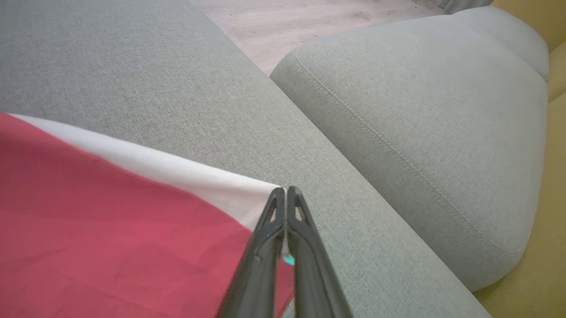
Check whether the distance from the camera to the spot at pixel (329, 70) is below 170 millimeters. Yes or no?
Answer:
no
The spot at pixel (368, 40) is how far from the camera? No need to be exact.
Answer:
approx. 512 millimeters
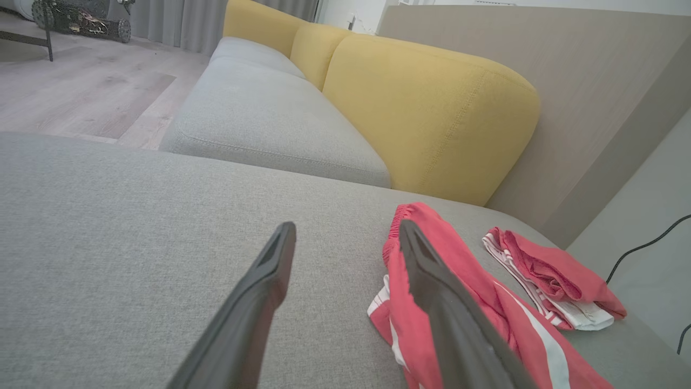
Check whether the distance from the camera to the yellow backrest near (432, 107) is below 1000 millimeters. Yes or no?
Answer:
yes
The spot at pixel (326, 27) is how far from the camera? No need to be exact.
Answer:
approx. 1804 millimeters
